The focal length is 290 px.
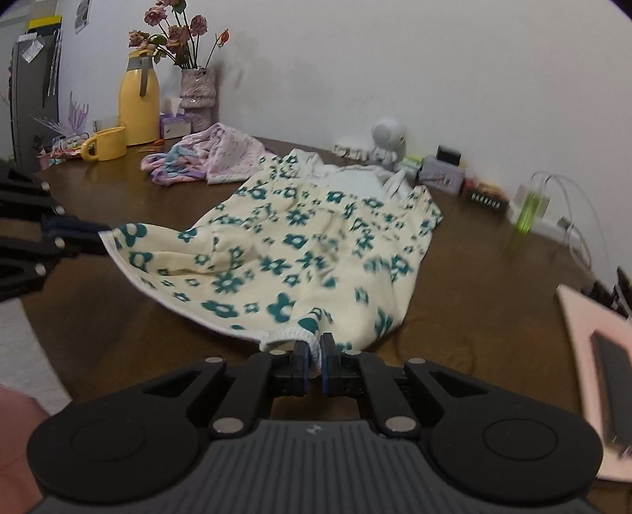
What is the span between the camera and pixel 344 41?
2.067 feet

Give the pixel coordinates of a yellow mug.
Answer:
(107, 142)

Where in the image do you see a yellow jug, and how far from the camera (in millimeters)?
(138, 102), 664 millimeters

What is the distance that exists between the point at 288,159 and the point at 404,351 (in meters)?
0.493

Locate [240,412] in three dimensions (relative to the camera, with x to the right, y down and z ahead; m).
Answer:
(-0.018, 0.033, 0.061)

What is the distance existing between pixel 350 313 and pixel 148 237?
181 mm

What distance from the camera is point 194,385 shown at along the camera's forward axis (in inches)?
2.79

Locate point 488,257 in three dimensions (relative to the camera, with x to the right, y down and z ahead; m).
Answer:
(0.251, -0.018, 0.382)

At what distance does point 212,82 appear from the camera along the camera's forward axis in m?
0.835

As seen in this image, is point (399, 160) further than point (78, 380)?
Yes

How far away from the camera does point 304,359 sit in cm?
10.5

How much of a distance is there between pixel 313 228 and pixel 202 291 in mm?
163

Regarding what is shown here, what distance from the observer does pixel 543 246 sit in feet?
1.524

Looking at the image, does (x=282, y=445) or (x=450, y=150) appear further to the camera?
(x=450, y=150)

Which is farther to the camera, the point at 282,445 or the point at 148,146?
the point at 148,146

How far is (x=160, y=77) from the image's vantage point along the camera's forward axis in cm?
98.4

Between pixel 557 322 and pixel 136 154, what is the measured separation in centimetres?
95.1

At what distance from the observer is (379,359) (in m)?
0.096

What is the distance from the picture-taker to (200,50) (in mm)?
824
